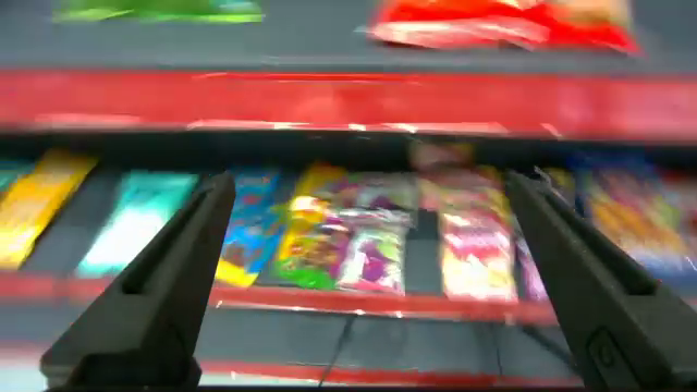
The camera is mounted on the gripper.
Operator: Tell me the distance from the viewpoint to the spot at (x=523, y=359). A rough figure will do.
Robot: 0.89 m
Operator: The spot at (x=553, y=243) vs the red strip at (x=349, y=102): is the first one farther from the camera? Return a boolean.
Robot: false
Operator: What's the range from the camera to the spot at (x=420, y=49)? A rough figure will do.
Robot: 0.26 m
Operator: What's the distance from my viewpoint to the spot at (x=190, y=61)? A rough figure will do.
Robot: 0.26 m
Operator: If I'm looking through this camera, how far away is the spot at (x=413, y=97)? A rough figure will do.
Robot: 0.25 m
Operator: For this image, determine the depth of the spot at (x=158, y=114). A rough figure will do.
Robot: 0.28 m
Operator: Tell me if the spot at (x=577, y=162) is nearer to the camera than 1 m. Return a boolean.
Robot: true
